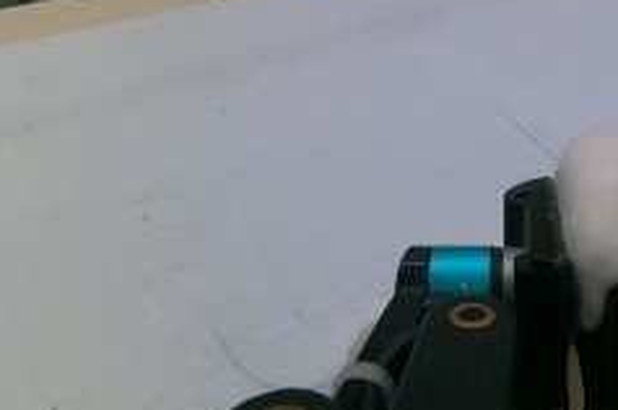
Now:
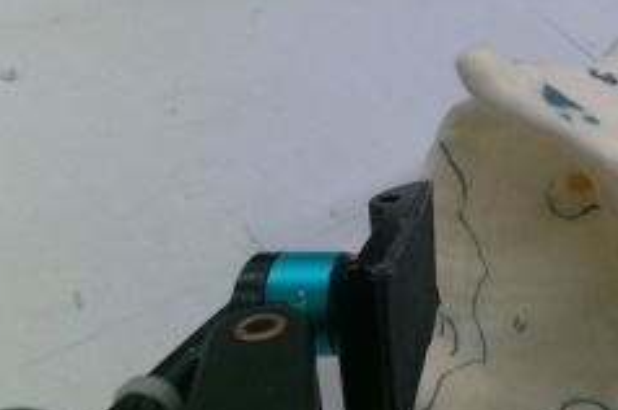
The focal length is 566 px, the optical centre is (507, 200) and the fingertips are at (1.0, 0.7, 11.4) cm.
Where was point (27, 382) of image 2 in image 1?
out of view
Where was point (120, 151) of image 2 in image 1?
[94, 260]
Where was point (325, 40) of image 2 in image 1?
[291, 137]
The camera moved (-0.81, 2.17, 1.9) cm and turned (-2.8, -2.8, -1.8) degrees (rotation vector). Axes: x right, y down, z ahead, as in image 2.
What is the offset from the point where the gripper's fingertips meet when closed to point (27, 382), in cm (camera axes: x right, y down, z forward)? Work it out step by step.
Match in image 1: out of view, so can't triangulate
Depth by eye ≈ 12.8 cm
Right of the camera ≈ -11.0 cm
Down from the camera ≈ 4.2 cm
Offset = (right, down, depth) − fingertips = (-11.0, 4.2, 12.8) − (1.0, 0.7, 11.4) = (-12.0, 3.5, 1.4) cm
Between the fingers? no
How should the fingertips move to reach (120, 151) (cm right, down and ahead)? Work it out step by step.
Match in image 1: (94, 260)
Lens distortion: small
Without the rotation = (94, 260) rotated by (2.8, 2.8, 1.8) degrees = (135, 219)
Parallax in y = 219 − 151 = 68 px
Pixels from centre = 219 − 200 = 19 px
Depth = (focal length × move down − pixels from centre × move ahead) ÷ parallax = (566 × 2.17 − 19 × 1.9) ÷ 68 = (1228.22 − 36.1) ÷ 68 = 1192.12 ÷ 68 = 17.5 cm
Right of the camera = (x − centre x) × depth ÷ focal length = (120 − 507) × 17.5 ÷ 566 = -12.0 cm
Down from the camera = (y − centre y) × depth ÷ focal length = (151 − 200) × 17.5 ÷ 566 = -1.5 cm
Offset = (right, down, depth) − fingertips = (-12.0, -1.5, 17.5) − (1.0, 0.7, 11.4) = (-13.0, -2.2, 6.1) cm
Between the fingers? no
